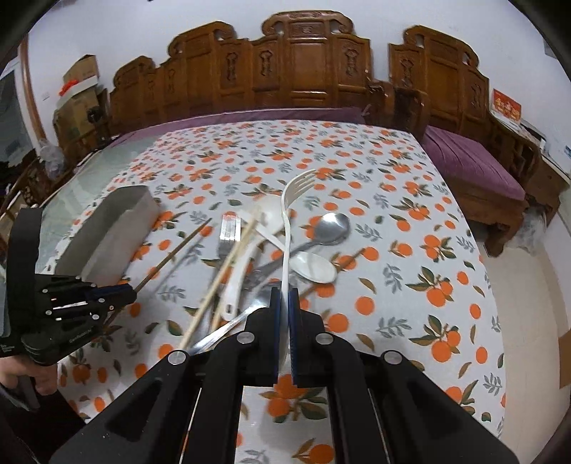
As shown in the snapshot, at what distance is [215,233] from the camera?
0.295 m

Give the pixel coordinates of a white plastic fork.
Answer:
(287,238)

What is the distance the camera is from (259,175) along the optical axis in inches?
15.21

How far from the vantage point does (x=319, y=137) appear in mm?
492

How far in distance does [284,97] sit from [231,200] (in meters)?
1.049

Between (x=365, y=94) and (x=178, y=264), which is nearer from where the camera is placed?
(x=178, y=264)

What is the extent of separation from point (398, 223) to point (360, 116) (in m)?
0.892

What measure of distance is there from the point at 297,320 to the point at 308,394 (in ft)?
0.393

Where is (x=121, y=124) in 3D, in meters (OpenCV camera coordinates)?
(-1.429, -1.022, 1.331)

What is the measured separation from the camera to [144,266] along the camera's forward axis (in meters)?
0.264

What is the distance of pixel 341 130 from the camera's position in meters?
0.528

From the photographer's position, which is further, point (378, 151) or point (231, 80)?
point (231, 80)

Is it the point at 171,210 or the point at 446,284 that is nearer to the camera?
the point at 446,284

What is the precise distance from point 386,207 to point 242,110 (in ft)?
3.938

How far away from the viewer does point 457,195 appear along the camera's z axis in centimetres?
63.7

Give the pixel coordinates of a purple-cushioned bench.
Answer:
(471, 168)

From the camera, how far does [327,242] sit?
26.2cm

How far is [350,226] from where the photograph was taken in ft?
0.936

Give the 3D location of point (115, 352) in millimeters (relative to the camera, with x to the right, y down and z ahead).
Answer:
(-200, 133, 178)
